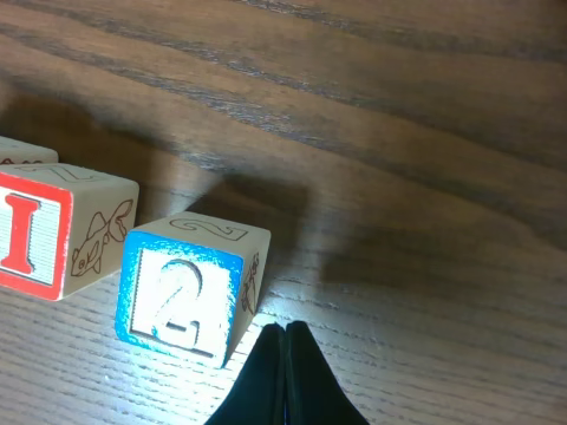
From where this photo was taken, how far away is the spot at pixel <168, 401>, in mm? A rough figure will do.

From the lens, the spot at pixel <168, 401> is about 130 millimetres away.

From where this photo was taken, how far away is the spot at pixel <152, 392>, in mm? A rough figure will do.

From the lens, the spot at pixel <152, 392> is about 131 millimetres away.

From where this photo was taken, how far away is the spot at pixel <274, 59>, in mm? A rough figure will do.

From the lens, the spot at pixel <274, 59> is about 107 millimetres away.

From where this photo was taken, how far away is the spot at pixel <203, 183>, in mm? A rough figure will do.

From the lens, the spot at pixel <203, 183> is about 116 millimetres away.

